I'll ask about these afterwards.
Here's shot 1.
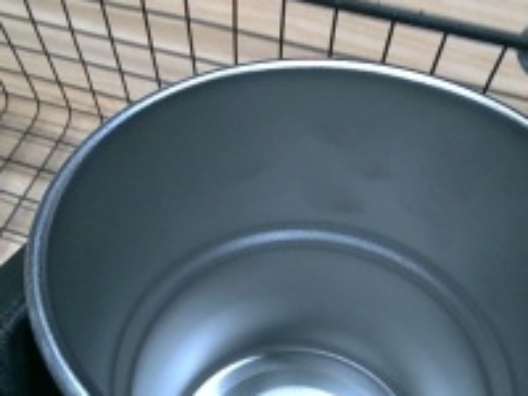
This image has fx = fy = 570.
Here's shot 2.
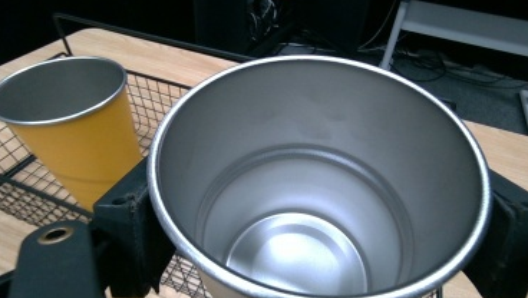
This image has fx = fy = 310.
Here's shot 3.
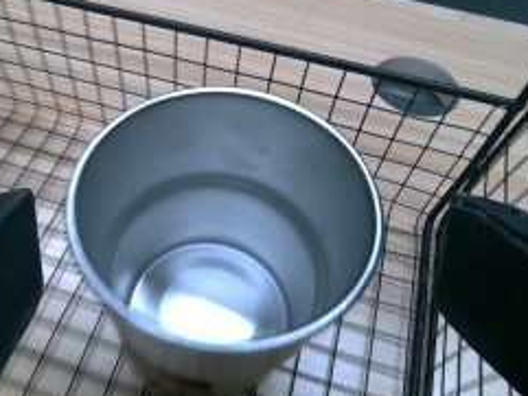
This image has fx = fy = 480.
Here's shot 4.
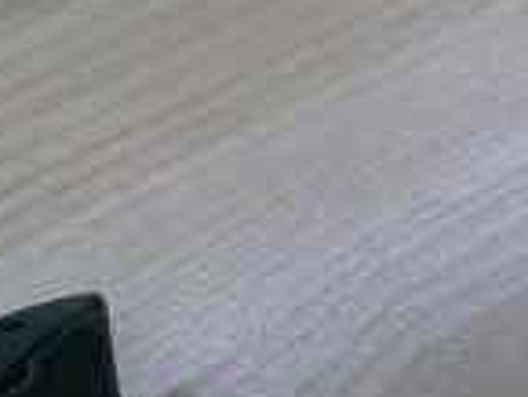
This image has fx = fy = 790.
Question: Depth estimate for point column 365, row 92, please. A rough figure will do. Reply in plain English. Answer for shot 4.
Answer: Roughly 12 cm.

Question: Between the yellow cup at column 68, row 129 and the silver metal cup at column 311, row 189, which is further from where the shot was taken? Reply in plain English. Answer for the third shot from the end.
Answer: The yellow cup is more distant.

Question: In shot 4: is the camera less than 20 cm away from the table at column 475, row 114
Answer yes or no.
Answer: Yes.

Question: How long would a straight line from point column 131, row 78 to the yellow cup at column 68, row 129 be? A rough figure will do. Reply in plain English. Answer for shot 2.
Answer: 27 cm

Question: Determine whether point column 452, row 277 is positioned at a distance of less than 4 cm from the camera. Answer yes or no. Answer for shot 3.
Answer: No.

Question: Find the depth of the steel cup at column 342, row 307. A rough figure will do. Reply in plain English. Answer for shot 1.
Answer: It's roughly 12 cm from the lens.

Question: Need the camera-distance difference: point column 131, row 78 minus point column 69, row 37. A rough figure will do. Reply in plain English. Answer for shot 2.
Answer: I'd say -8 cm.

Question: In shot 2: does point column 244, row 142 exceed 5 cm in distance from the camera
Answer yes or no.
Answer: Yes.

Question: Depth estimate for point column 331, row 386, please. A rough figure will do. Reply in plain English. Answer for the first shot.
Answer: 12 cm from the camera.

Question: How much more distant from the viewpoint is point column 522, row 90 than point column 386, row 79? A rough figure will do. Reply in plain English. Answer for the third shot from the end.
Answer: The gap is 145 cm.

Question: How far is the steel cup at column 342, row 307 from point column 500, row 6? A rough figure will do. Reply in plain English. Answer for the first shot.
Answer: That's roughly 19 cm.

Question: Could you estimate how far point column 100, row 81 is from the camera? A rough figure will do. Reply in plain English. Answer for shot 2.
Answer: 26 cm, roughly.

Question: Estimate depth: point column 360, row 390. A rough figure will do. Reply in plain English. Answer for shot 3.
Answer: About 18 cm from the camera.

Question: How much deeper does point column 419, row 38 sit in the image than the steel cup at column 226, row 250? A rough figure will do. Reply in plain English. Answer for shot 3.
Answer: Roughly 12 cm.

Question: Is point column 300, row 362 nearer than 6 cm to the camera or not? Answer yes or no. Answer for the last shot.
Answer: No.

